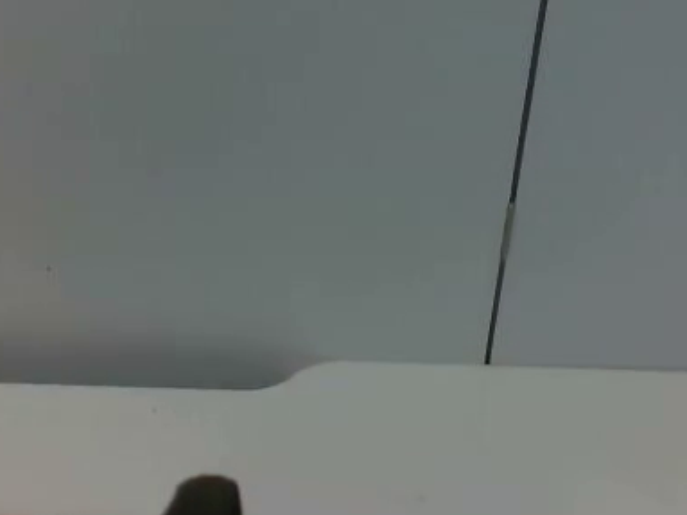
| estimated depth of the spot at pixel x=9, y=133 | 63.3cm |
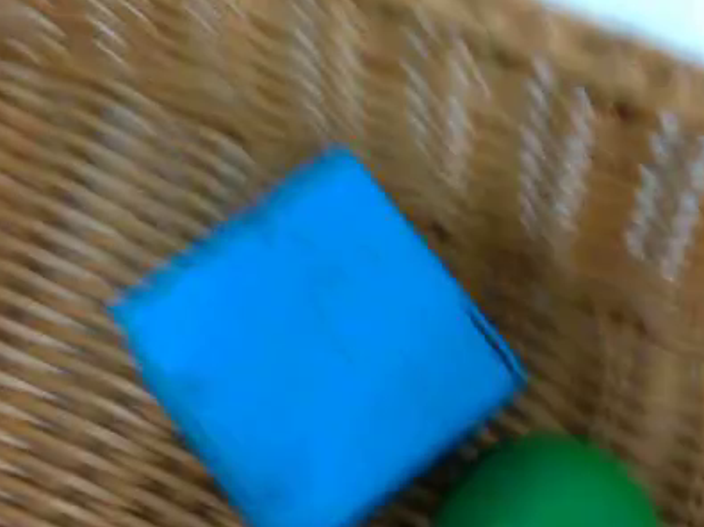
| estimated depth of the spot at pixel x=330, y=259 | 20.5cm |
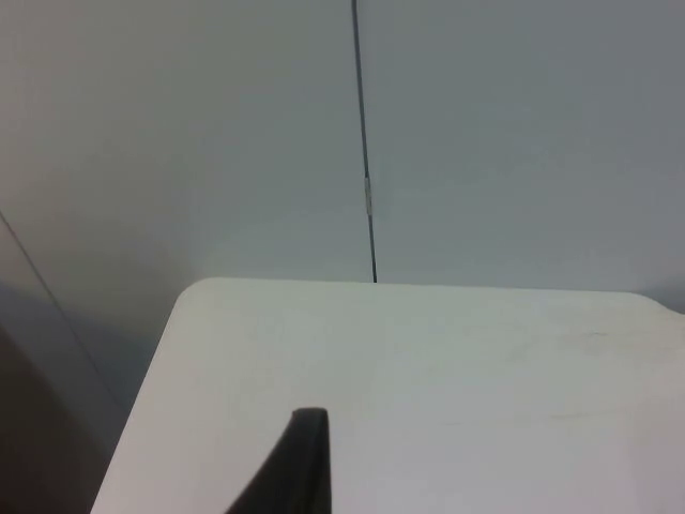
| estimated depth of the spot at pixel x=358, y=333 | 67.9cm |
